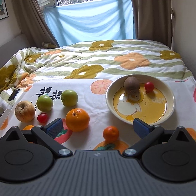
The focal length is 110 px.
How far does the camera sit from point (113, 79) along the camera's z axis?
68.6 centimetres

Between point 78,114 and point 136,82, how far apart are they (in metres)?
0.191

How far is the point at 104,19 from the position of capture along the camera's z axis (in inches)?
49.82

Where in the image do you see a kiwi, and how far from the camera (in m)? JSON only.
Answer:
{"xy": [131, 82], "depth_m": 0.320}

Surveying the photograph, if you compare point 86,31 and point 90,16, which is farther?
point 86,31

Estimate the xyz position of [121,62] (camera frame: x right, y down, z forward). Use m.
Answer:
(0.186, -0.279, 0.833)

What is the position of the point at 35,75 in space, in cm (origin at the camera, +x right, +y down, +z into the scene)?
(-59.9, -21.4, 94.9)

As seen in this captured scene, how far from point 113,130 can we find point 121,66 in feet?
2.108

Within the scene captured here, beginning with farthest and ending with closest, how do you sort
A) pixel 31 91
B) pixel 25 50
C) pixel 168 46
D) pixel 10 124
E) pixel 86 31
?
pixel 86 31 → pixel 168 46 → pixel 25 50 → pixel 31 91 → pixel 10 124

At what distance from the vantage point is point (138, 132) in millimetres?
116

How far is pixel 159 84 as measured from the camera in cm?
31.8

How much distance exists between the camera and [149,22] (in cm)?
104.1

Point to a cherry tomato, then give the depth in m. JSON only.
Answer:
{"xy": [149, 87], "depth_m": 0.318}

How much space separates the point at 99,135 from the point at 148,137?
8.03 inches

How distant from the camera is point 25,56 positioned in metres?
1.015

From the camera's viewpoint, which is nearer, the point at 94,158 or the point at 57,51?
the point at 94,158

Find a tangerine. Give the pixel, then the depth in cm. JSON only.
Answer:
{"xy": [111, 133], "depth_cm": 23.4}

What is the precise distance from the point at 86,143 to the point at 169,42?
1496mm

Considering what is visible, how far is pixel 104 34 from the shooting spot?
141.8cm

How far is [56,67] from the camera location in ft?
3.158
